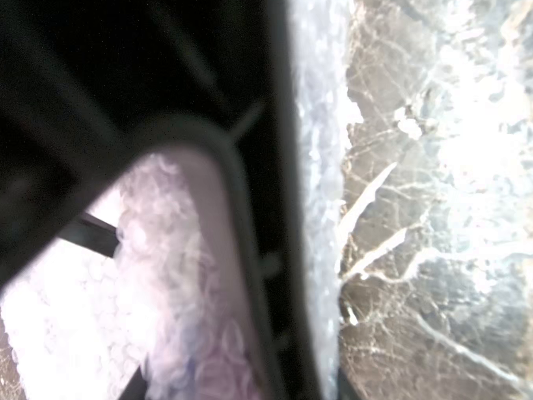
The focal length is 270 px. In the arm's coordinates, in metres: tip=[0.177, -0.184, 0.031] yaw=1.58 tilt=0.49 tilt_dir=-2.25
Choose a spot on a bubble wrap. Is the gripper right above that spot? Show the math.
Bubble wrap: pixel (196, 368)
Going straight down, the gripper lands at: (258, 312)
Gap right in the image ≈ 0.004 m
Gap up in the image ≈ 0.022 m (measured in the arm's xy plane; from this camera angle, the point appears below the landing spot)
Image right, in the arm's axes = (cos(yaw), sin(yaw)) = (cos(1.58), sin(1.58)) = (-0.009, 1.000)
Image up, in the arm's axes = (-sin(yaw), cos(yaw)) = (-1.000, -0.009)
Move = gap right · image right + gap up · image up = 0.004 · (-0.009, 1.000) + 0.022 · (-1.000, -0.009) = (-0.022, 0.004) m
Target = tip + move = (0.177, -0.184) + (-0.022, 0.004) = (0.155, -0.180) m
Distance to move = √((-0.022)² + 0.004²) = 0.022 m
Lined up (within 0.02 m)? 0.022 ≥ 0.02, so no
